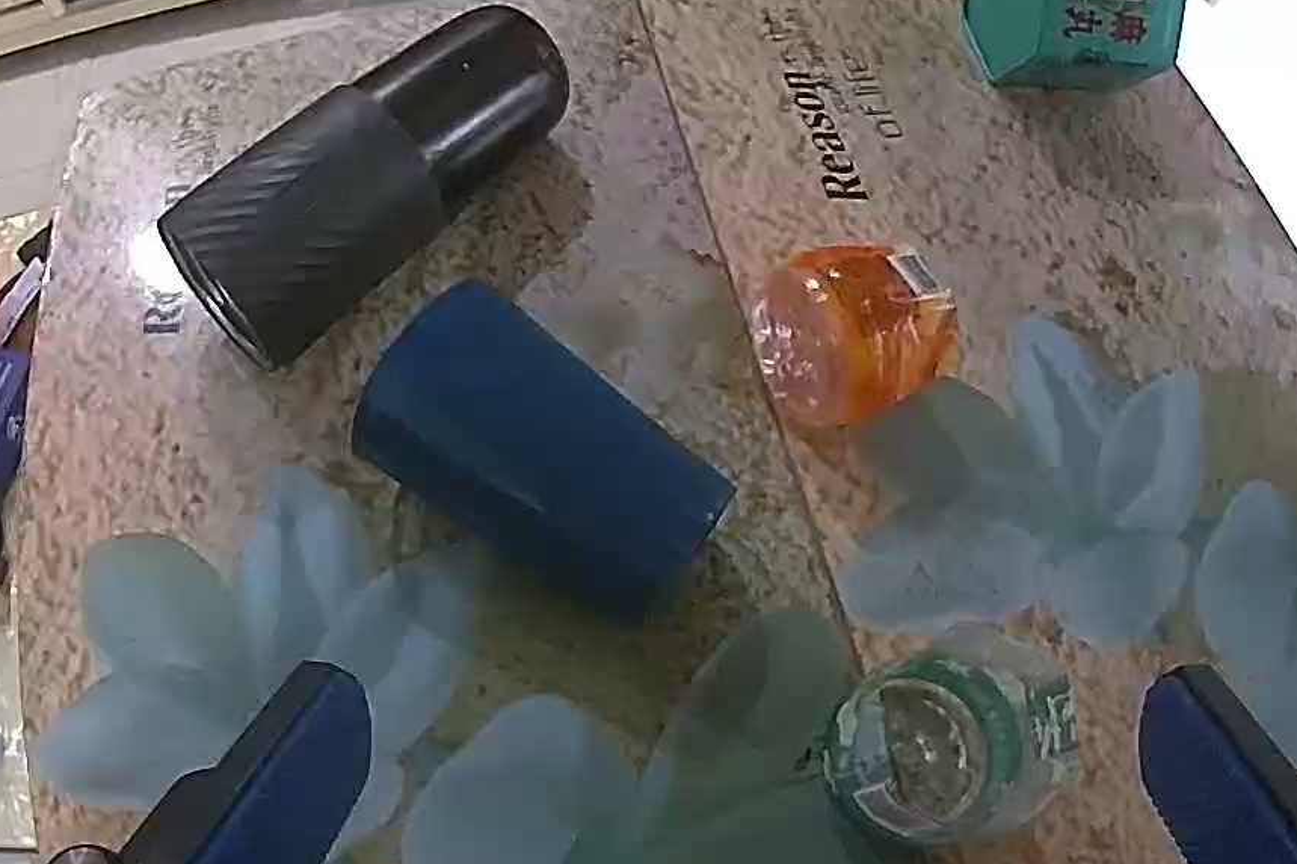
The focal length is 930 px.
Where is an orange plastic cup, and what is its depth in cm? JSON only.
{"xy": [853, 334], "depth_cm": 31.4}
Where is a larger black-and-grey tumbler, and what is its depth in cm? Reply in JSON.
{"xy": [367, 203], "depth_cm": 31.4}
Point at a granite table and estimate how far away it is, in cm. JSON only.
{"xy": [1090, 248], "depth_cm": 43.4}
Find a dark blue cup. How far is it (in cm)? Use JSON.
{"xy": [538, 452], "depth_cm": 27.8}
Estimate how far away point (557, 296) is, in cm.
37.7
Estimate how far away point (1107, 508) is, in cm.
36.9
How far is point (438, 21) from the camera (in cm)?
44.7
